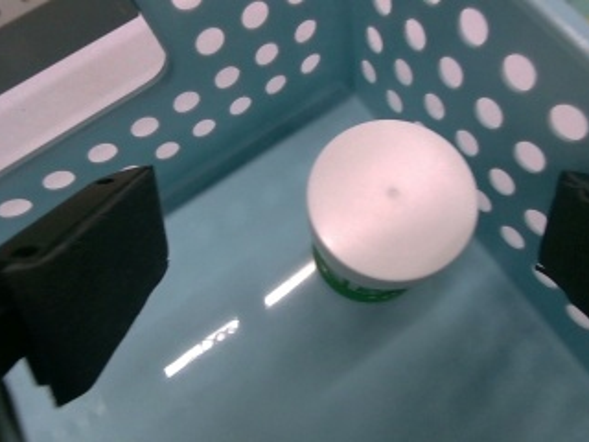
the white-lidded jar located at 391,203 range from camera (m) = 0.092
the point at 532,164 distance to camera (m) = 0.094
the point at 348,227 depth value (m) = 0.092
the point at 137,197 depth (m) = 0.080
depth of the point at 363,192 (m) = 0.093
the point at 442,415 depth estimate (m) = 0.126
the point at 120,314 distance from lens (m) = 0.076
